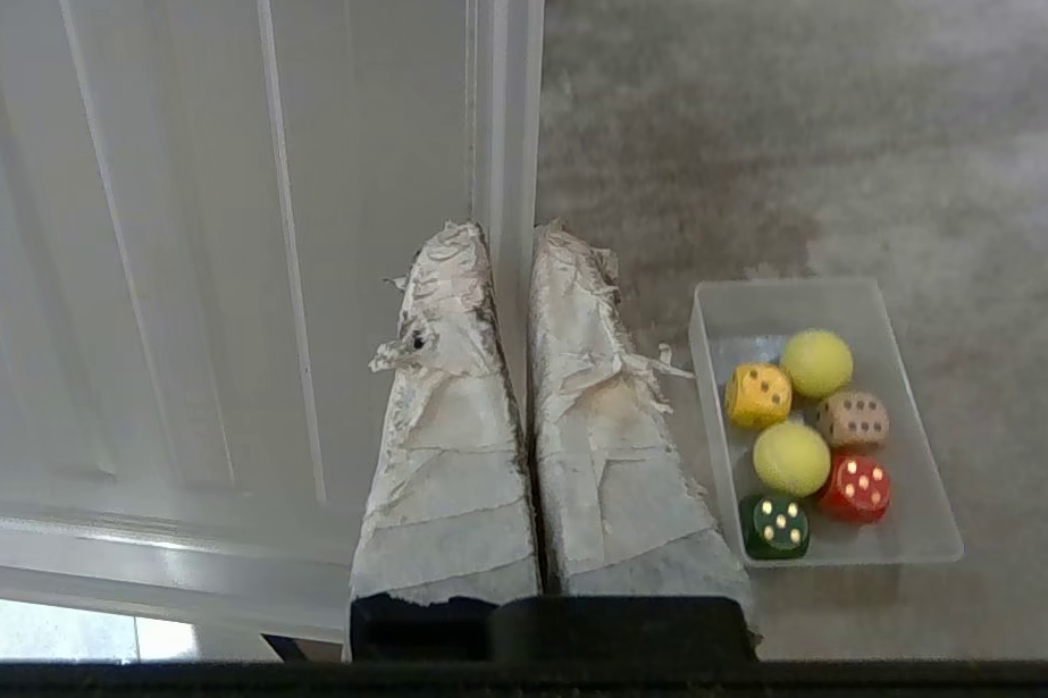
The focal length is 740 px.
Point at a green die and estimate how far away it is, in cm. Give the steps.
Pixel: (771, 512)
Edge pixels: (742, 526), (808, 526)
Apparent size = 808 - 742 = 66 px
Actual size ≈ 5.6 cm
Distance = focal length · actual size / apparent size = 740 · 5.6 / 66 = 62.8 cm
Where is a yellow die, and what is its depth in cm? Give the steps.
Pixel: (755, 393)
Edge pixels: (724, 396), (791, 396)
Apparent size = 791 - 724 = 67 px
Actual size ≈ 5.9 cm
Distance = focal length · actual size / apparent size = 740 · 5.9 / 67 = 65.2 cm
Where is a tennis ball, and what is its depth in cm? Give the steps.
Pixel: (816, 361)
Edge pixels: (801, 332), (832, 393)
Apparent size = √((832 - 801)² + (393 - 332)²) = 68 px
Actual size ≈ 6.3 cm
Distance = focal length · actual size / apparent size = 740 · 6.3 / 68 = 68.6 cm
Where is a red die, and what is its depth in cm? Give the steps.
Pixel: (856, 489)
Edge pixels: (847, 520), (870, 457)
Apparent size = √((870 - 847)² + (520 - 457)²) = 67 px
Actual size ≈ 5.9 cm
Distance = focal length · actual size / apparent size = 740 · 5.9 / 67 = 65.2 cm
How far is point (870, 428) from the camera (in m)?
0.664
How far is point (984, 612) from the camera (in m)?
0.644
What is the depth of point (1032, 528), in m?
0.675
